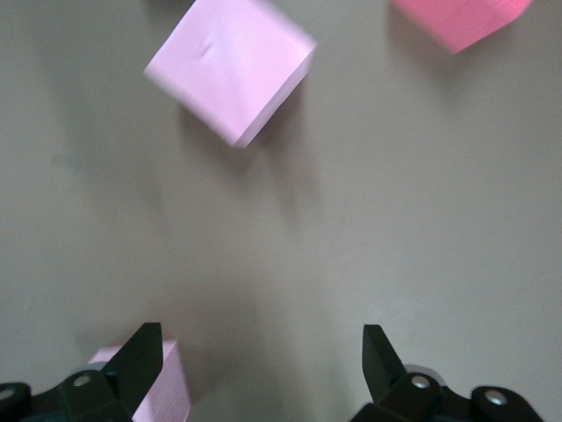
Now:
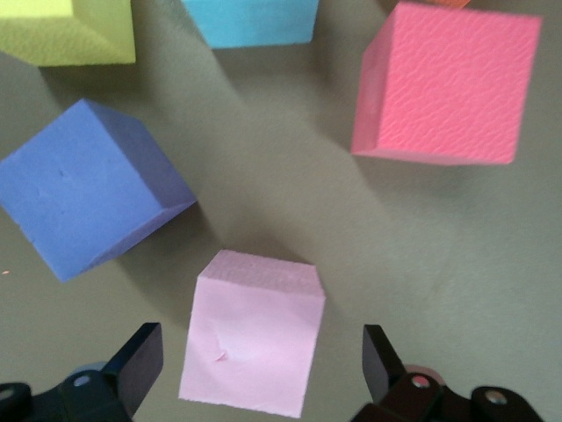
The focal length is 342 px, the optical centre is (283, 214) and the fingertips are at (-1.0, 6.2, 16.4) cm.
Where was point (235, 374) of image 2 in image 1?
[210, 67]
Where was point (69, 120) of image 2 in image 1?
out of view
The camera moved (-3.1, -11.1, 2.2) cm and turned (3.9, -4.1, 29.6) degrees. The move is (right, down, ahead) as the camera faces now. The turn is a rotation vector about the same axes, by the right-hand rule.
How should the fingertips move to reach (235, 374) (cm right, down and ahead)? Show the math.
In image 1: (210, 67)
Lens distortion: small
With the camera's turn undone = (210, 67) rotated by (-3.9, 4.1, -29.6) degrees = (181, 142)
Parallax in y = 142 − 374 = -232 px
Pixels from centre = 142 − 214 = -72 px
Depth = (focal length × move down − pixels from centre × move ahead) / parallax = (342 × (-11.1) − (-72) × 2.2) / (-232) = (-3796.2 − (-158.4)) / (-232) = -3637.8 / (-232) = 15.7 cm
Right of the camera = (x − centre x) × depth / focal length = (235 − 283) × 15.7 / 342 = -2.2 cm
Down from the camera = (y − centre y) × depth / focal length = (374 − 214) × 15.7 / 342 = 7.3 cm
From the fingertips = (right, down, depth) − fingertips = (-2.2, 7.3, 15.7) − (-1.0, 6.2, 16.4) = (-1.2, 1.1, -0.7) cm
Is that point where the fingertips would close? maybe
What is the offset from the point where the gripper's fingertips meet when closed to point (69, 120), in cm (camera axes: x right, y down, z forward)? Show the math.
In image 1: out of view, so can't triangulate
Depth by eye ≈ 14.7 cm
Right of the camera = (x − centre x) × depth / focal length = (69 − 283) × 14.7 / 342 = -9.2 cm
Down from the camera = (y − centre y) × depth / focal length = (120 − 214) × 14.7 / 342 = -4.0 cm
From the fingertips = (right, down, depth) − fingertips = (-9.2, -4.0, 14.7) − (-1.0, 6.2, 16.4) = (-8.2, -10.2, -1.7) cm
Is that point where the fingertips would close? no
